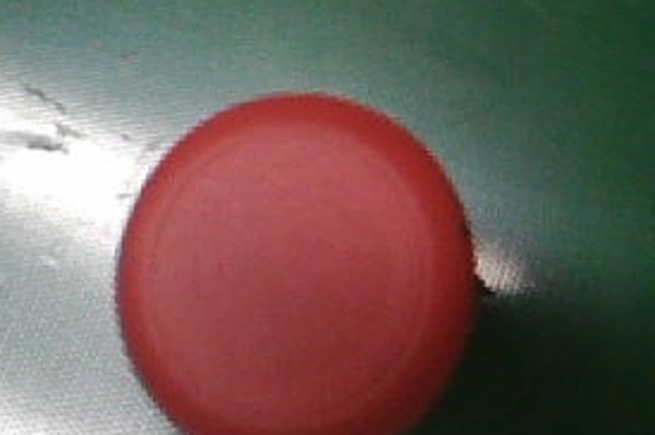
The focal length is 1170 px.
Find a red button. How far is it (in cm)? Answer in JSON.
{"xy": [297, 271], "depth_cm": 10.9}
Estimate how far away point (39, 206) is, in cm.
20.3
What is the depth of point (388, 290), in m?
0.107
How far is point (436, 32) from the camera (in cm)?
20.3
